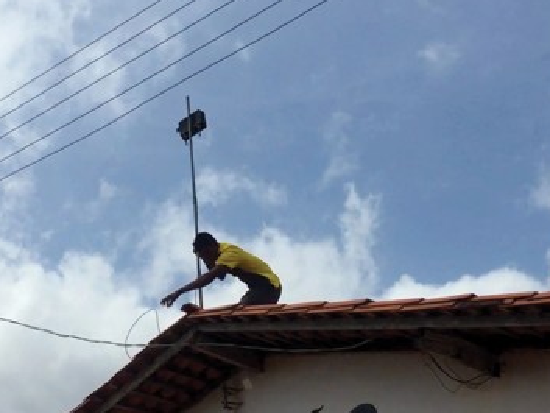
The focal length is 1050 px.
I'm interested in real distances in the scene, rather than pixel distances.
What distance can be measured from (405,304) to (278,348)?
2.28 m

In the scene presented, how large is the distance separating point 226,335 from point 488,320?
3.16m

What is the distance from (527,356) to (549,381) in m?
0.30

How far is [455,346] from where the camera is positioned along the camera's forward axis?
26.9ft

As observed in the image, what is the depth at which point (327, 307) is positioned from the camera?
881 cm

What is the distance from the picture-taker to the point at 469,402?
8.45 metres

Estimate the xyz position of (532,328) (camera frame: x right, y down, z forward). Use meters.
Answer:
(1.82, 0.86, 7.51)

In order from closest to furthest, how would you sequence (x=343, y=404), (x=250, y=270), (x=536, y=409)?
1. (x=536, y=409)
2. (x=343, y=404)
3. (x=250, y=270)

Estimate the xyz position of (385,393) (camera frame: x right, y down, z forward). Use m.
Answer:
(0.96, 1.62, 9.12)

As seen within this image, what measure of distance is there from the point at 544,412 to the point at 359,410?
6.18 feet

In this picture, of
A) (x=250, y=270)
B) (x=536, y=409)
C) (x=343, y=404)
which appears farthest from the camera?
(x=250, y=270)

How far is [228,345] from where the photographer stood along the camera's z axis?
1011 cm

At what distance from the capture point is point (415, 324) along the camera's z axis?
8207 mm

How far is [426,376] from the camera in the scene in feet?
29.1

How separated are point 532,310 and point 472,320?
55 cm

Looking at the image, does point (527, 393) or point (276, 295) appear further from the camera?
point (276, 295)

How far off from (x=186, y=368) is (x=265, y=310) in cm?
160

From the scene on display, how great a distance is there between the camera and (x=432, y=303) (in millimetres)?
8003

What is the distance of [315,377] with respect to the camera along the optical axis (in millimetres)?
9832

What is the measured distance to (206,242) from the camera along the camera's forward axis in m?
11.7

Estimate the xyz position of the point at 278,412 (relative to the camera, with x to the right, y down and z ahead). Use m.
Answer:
(0.03, 1.97, 10.05)

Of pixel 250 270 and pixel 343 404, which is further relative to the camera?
pixel 250 270

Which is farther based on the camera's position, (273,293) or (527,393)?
(273,293)
